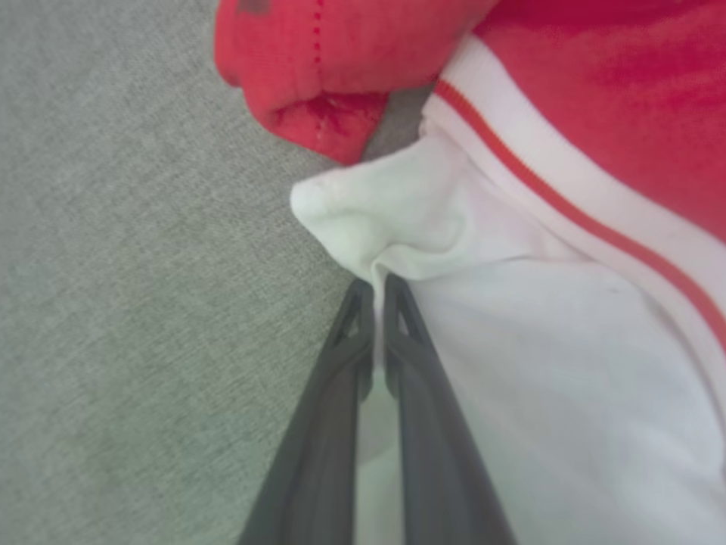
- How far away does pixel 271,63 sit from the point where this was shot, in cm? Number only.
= 6.9
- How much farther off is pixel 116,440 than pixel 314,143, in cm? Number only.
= 2.6
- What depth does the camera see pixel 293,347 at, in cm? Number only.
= 10.4
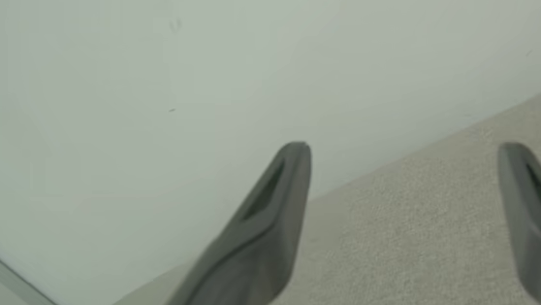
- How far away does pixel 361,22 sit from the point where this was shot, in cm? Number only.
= 60.1
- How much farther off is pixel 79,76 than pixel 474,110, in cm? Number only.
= 20.4
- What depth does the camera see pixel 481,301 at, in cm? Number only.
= 26.4
